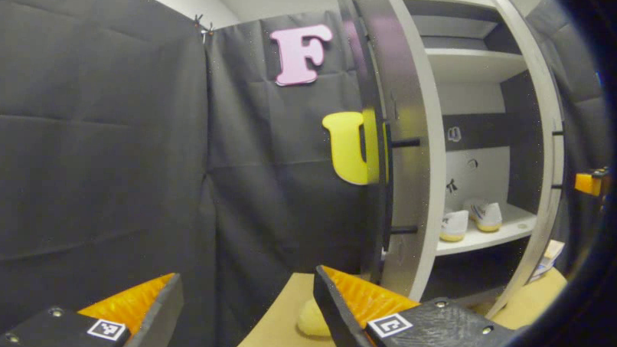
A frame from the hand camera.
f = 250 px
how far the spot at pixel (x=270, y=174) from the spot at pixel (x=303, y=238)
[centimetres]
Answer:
37.2 cm
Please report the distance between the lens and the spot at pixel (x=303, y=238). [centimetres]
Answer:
110.3 cm
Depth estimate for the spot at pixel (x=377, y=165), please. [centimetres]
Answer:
48.2 cm
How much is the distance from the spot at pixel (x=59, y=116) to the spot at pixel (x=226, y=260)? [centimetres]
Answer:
106.8 cm
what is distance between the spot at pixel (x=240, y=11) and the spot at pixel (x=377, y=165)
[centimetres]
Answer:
294.7 cm
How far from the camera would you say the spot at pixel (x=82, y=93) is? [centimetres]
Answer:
43.9 cm
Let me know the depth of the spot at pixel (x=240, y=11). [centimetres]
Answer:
226.8 cm
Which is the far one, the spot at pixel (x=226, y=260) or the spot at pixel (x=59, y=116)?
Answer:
the spot at pixel (x=226, y=260)
